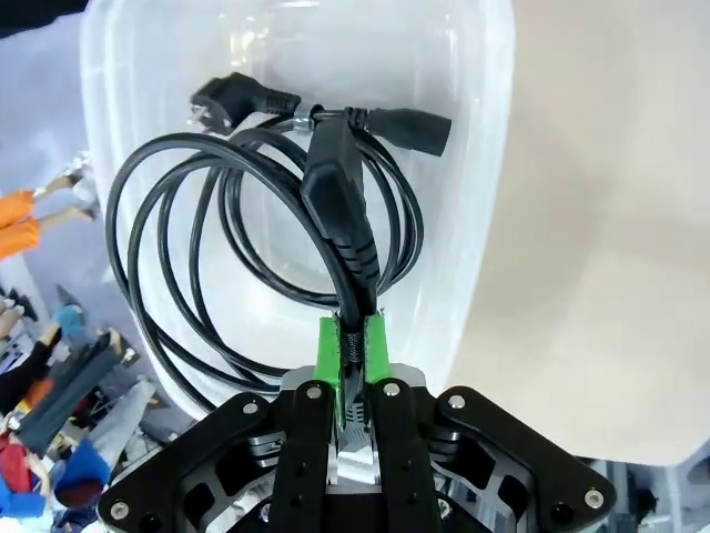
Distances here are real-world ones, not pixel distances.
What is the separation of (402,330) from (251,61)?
0.773 feet

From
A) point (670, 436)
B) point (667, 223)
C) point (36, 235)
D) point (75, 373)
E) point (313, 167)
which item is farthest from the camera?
point (75, 373)

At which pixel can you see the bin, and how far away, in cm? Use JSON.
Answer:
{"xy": [489, 168], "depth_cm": 14.0}

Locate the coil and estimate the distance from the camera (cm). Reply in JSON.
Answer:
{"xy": [211, 257], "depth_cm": 32.4}

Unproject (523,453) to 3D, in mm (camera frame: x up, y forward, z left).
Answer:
(-44, 85, -41)

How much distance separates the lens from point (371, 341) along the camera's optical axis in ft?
0.441

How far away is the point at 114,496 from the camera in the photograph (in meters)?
0.071

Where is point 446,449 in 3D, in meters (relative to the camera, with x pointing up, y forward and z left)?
(-0.049, 0.103, -0.026)

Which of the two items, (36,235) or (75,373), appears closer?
(36,235)

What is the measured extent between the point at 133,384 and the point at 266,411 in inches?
123.51

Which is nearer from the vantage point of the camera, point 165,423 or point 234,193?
point 234,193

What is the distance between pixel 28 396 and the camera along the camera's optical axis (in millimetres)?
2102

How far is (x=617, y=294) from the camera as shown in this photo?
259 millimetres

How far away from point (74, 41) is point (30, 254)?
6.096ft

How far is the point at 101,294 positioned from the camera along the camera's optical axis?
2192 millimetres

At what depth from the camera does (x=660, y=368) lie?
0.911 ft

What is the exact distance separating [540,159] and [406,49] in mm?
108

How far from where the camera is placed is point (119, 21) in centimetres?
15.7

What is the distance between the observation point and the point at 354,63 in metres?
0.226
